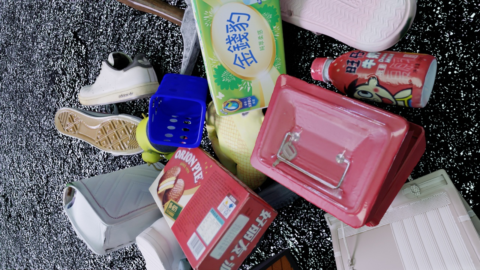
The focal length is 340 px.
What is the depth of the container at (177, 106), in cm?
57.2
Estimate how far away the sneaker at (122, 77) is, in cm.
72.7
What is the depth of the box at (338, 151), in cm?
41.1
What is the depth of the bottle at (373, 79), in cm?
41.4
